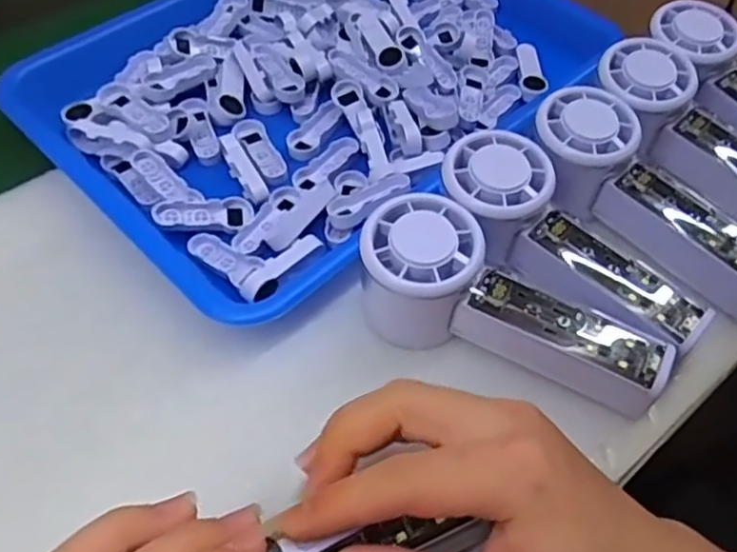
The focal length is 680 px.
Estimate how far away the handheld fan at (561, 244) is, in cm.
34.4
